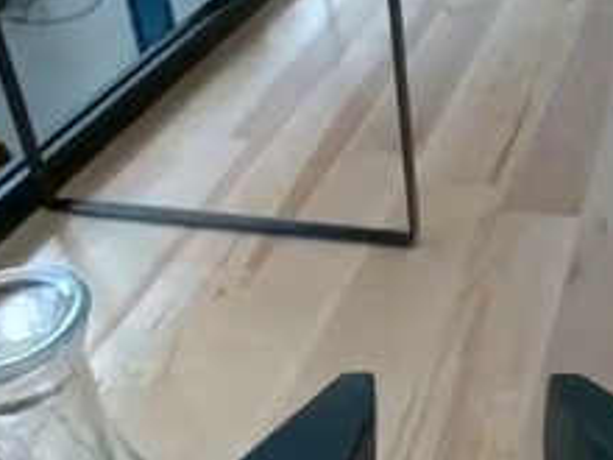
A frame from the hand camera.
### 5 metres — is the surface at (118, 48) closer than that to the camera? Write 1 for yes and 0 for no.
1

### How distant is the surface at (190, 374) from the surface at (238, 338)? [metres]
~0.026 metres.

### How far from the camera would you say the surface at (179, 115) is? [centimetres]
~56.4 centimetres.

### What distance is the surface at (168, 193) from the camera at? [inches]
~19.0 inches.

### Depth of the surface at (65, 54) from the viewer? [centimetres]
~309.8 centimetres.

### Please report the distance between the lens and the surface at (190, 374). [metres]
~0.362 metres.

